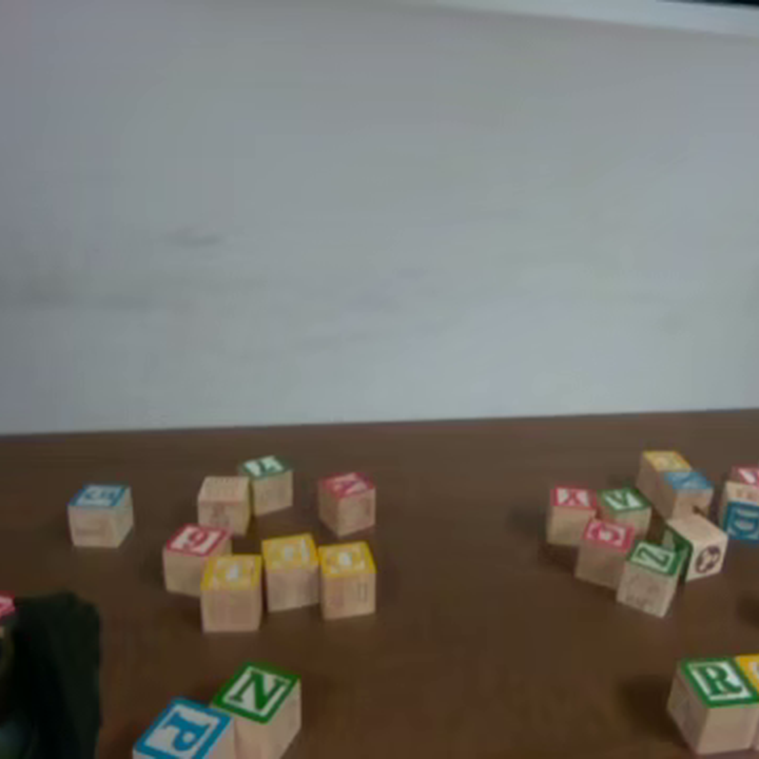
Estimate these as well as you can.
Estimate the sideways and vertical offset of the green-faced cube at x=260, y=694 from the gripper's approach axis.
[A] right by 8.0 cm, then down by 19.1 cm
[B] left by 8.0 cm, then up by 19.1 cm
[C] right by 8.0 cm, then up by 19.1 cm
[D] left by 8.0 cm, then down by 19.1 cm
D
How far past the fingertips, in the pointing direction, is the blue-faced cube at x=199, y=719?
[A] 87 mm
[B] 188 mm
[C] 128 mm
C
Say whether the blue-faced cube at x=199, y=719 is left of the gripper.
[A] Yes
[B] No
A
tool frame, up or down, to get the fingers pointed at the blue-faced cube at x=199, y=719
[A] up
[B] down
B
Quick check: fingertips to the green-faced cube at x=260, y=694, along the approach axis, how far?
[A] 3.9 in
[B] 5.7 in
B
